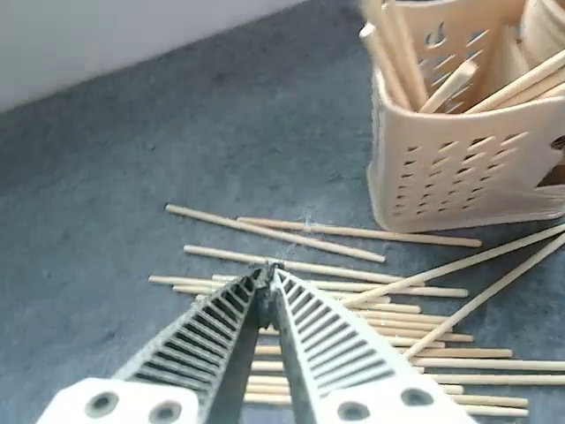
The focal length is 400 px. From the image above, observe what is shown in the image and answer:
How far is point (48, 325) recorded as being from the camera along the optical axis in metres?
0.334

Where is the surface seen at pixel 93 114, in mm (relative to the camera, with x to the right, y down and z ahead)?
(-201, -104, 425)

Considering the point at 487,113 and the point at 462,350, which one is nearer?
the point at 487,113

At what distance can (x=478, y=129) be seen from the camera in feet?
0.609

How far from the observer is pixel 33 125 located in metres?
0.434

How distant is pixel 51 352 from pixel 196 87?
0.908 ft

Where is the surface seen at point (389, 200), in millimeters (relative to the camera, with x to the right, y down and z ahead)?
(73, -8, 272)

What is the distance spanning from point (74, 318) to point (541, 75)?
1.169 feet

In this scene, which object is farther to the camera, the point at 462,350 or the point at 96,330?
the point at 96,330

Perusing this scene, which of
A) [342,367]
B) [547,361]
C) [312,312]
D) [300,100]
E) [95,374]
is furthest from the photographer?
[300,100]

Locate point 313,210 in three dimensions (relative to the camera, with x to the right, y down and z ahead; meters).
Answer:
(0.026, -0.002, 0.334)

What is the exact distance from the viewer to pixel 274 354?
29.2 centimetres

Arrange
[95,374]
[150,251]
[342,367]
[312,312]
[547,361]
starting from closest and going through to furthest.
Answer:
[342,367], [312,312], [547,361], [95,374], [150,251]

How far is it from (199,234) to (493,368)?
240 millimetres

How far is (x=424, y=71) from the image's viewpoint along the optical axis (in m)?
0.248

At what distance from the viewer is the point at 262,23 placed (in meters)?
0.437

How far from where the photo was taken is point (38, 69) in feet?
1.399

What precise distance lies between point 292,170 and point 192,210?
9.5 cm

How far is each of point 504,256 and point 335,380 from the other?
0.845ft

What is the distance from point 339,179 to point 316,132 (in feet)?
0.179

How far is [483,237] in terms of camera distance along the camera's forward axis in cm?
30.1

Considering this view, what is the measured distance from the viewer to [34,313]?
34.1cm
